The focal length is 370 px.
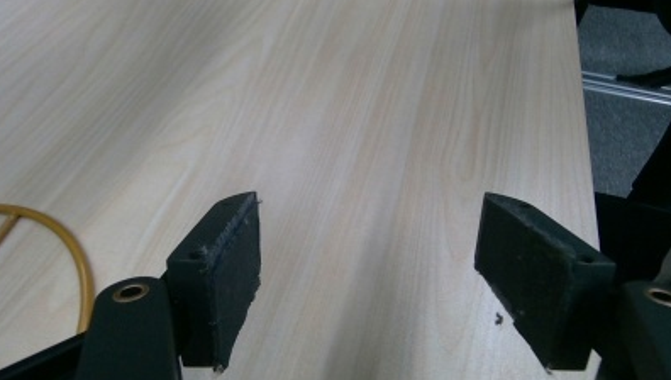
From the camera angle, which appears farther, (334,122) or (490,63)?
(490,63)

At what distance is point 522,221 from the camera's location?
0.270ft

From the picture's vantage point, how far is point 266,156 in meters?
0.22

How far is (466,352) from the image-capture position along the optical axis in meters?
0.16

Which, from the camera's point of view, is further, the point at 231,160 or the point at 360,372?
the point at 231,160

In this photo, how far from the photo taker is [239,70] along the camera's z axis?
0.26 m

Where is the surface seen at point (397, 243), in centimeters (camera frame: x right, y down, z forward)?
(3.1, 2.7, 18.6)

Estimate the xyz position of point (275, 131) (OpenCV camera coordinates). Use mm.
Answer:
(-37, -36, 228)

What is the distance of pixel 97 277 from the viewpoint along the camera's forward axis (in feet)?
0.58

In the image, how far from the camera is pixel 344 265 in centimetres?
17.9

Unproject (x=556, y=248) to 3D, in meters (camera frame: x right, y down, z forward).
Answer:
(0.044, 0.011, 0.072)

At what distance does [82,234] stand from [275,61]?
0.17 metres

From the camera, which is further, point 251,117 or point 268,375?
point 251,117

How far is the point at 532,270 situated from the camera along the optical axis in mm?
78

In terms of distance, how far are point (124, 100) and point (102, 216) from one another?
3.54 inches

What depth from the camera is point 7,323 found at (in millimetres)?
165

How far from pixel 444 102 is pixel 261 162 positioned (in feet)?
0.41

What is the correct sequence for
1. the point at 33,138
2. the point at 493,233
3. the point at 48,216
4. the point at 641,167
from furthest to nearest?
the point at 641,167
the point at 33,138
the point at 48,216
the point at 493,233

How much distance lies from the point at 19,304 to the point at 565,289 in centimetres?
21.9

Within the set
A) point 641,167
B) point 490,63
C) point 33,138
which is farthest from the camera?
point 641,167

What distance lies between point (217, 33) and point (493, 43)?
8.37 inches

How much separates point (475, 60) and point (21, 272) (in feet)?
0.99

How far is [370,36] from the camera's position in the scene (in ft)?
0.93
